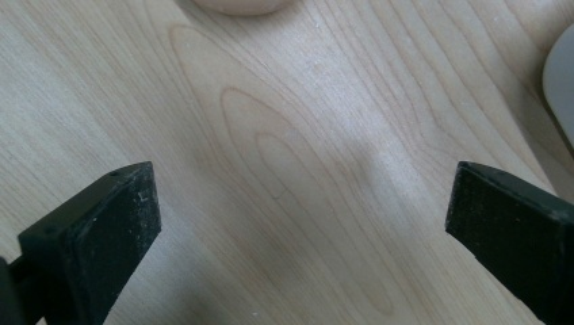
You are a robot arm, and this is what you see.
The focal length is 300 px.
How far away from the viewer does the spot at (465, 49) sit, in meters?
It's 0.121 m away.

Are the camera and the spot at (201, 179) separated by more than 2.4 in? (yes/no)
Yes

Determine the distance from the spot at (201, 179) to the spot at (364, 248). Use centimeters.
approx 7.6 cm

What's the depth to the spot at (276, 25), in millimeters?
Roughly 112 mm.

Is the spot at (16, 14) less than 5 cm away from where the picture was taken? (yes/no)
No

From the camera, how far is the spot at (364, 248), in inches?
Maybe 5.1 in.

